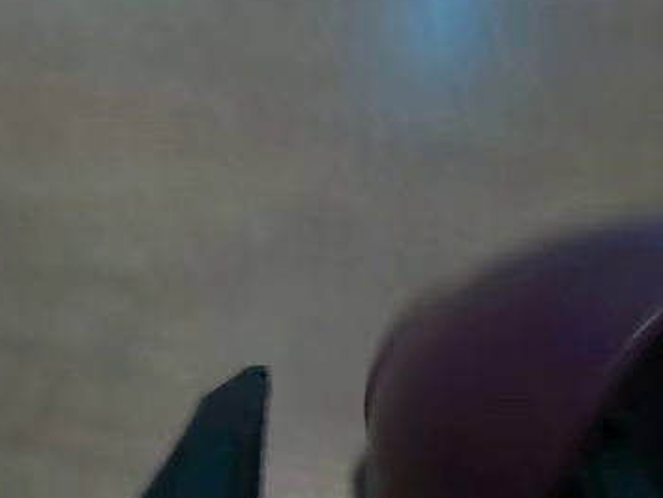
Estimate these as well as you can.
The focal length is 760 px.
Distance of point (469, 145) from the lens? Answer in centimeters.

Approx. 24.0 centimeters

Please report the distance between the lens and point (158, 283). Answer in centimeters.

Approx. 20.0 centimeters

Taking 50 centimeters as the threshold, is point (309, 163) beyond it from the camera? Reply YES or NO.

NO

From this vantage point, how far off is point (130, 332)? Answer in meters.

Approx. 0.190 meters

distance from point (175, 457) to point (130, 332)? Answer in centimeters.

Approx. 11.4 centimeters

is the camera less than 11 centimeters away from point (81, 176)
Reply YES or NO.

NO

